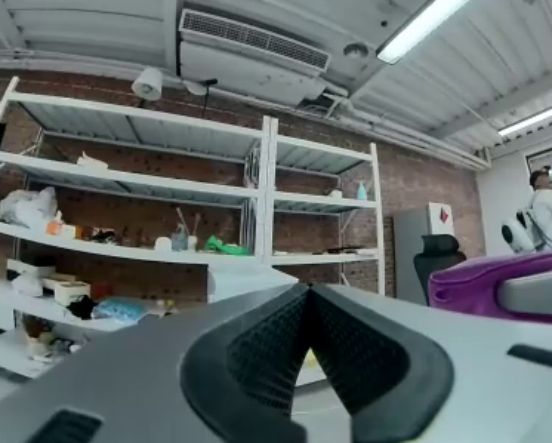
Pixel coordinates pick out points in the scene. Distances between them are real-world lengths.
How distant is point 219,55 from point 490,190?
5481 mm

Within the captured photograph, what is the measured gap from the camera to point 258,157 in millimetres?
2077

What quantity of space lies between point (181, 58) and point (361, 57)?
4.946 feet

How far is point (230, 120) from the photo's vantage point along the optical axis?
6.850ft

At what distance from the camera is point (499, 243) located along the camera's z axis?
330.2 cm

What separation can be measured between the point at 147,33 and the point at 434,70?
3.003 metres

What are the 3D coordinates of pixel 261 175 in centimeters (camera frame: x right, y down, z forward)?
(-10.1, -30.0, 145.0)

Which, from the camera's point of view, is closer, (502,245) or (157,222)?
(157,222)

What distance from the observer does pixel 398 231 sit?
248.9 centimetres

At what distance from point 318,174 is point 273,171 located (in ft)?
3.191

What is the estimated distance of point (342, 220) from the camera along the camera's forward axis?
2.314 meters

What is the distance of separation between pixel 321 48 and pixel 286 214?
1672 millimetres

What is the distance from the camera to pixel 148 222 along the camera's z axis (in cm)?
179.2

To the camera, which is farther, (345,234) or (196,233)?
(345,234)

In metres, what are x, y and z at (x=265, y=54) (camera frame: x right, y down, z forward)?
(-0.127, -1.410, 1.576)

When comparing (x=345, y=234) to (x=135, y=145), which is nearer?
(x=135, y=145)

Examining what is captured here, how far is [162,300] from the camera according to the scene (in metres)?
1.795

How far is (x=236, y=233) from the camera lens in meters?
2.024

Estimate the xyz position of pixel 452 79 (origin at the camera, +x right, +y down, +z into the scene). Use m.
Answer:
(2.034, -1.591, 1.761)

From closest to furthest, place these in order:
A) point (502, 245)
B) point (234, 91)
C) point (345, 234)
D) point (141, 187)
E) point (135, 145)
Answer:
1. point (141, 187)
2. point (135, 145)
3. point (234, 91)
4. point (345, 234)
5. point (502, 245)

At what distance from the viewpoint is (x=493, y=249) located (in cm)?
342.3

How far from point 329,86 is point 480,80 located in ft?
6.359

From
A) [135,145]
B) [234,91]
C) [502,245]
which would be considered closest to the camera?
[135,145]
